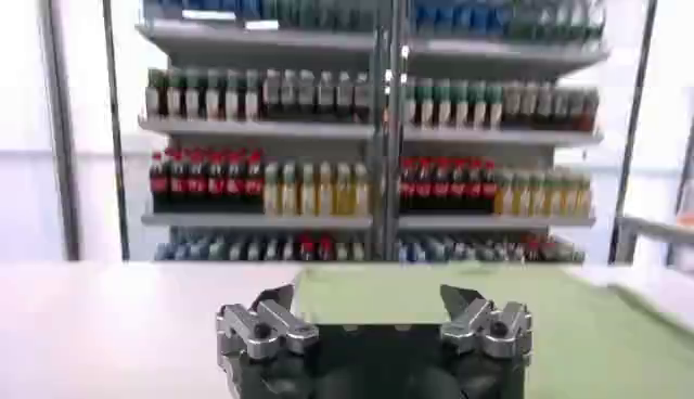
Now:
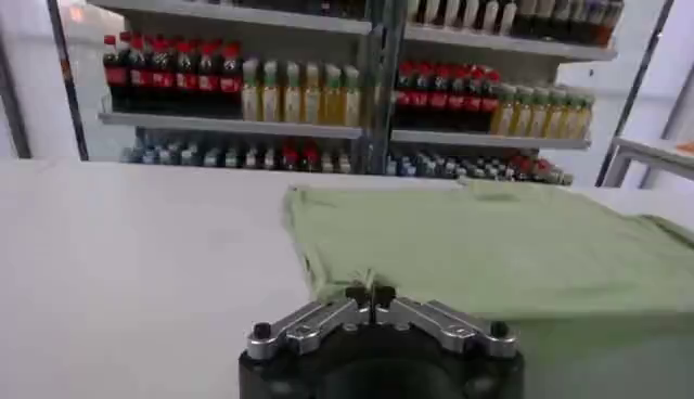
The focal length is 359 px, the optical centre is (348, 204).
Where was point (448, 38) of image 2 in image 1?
[444, 135]
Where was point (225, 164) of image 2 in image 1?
[247, 256]
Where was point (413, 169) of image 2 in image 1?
[423, 253]
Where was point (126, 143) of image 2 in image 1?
[161, 240]
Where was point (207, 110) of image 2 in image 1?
[233, 208]
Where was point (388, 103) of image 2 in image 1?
[394, 194]
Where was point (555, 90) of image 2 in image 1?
[551, 174]
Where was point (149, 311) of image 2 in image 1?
[177, 382]
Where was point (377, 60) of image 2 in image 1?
[382, 158]
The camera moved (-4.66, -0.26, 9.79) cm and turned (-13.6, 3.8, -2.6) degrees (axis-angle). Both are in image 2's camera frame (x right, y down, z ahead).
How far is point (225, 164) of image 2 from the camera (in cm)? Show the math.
In image 1: (247, 256)
Lens distortion: small
With the camera's turn undone = (247, 256) rotated by (13.6, -3.8, 2.6) degrees = (221, 165)
Parallax in x = 221 − 225 = -4 px, too small to triangulate
Depth by eye ≈ 135.8 cm
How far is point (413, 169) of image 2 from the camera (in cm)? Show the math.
In image 1: (423, 253)
Lens distortion: small
With the camera's turn undone = (423, 253) rotated by (13.6, -3.8, 2.6) degrees = (398, 170)
Parallax in x = 398 − 413 = -15 px
Pixels from centre = 398 − 348 = 50 px
Depth = (focal length × move right − pixels from centre × move ahead) ÷ parallax = (359 × (-4.66) − 50 × 9.79) ÷ (-15) = (-1672.94 − 489.5) ÷ (-15) = -2162.44 ÷ (-15) = 144.2 cm
